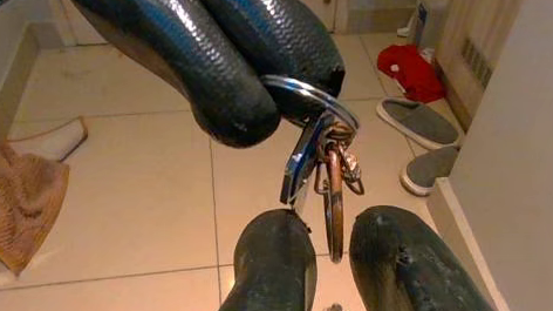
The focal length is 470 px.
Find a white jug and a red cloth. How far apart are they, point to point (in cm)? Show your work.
White jug: pixel (436, 4), depth ≈ 122.5 cm
Red cloth: pixel (411, 71), depth ≈ 125.7 cm
Difference in the image plane ≈ 17.7 cm
Depth difference = 125.7 - 122.5 = 3.2 cm
Straight-line distance = sqrt(difference in the image plane^2 + depth difference^2) = sqrt(17.7^2 + 3.2^2) = 18.0 cm
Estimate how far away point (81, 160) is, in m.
1.155
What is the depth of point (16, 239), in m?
0.989
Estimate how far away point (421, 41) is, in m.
1.296
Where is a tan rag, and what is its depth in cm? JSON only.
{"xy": [14, 200], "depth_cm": 104.5}
